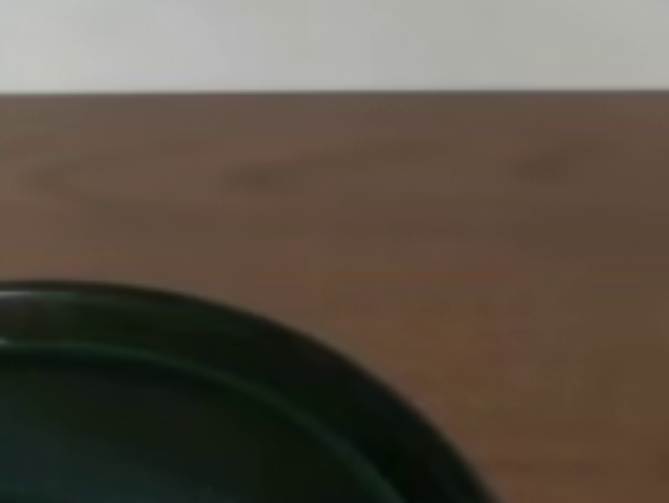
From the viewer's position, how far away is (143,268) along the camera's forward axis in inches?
18.82

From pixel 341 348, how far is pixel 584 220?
0.137 metres

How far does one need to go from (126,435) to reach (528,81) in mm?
332

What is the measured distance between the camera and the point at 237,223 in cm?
50.7

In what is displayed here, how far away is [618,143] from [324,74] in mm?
166

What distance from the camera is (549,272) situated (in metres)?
0.457

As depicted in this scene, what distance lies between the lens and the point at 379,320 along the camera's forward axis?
434mm

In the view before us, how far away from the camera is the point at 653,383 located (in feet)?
1.283

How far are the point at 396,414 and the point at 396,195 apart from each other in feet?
0.587

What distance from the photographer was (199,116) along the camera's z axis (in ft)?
1.997

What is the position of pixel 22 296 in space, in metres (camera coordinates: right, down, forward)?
(-0.117, 0.017, 0.420)

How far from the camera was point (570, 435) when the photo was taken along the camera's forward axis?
0.370 meters

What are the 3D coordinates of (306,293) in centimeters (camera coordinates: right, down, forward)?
(-1.1, 1.7, 45.4)

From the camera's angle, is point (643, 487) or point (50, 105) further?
point (50, 105)

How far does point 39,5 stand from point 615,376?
15.40 inches

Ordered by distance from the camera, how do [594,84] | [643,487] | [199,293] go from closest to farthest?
[643,487], [199,293], [594,84]

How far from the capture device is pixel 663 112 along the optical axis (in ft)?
1.895

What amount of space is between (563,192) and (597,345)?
119 mm

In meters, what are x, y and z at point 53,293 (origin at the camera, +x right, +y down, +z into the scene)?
(-0.106, 0.016, 0.420)

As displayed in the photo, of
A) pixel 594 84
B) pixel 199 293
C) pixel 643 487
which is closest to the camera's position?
pixel 643 487

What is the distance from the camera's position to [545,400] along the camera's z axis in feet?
1.270

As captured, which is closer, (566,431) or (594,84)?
(566,431)
